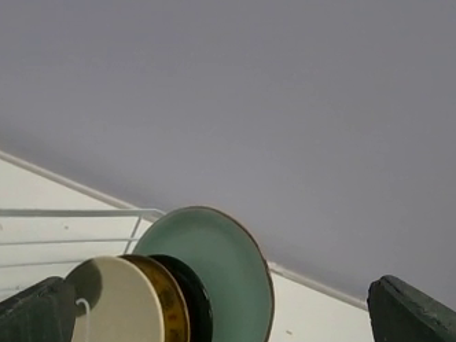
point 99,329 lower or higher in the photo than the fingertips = lower
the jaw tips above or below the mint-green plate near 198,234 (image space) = below
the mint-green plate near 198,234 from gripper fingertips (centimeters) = 39.9
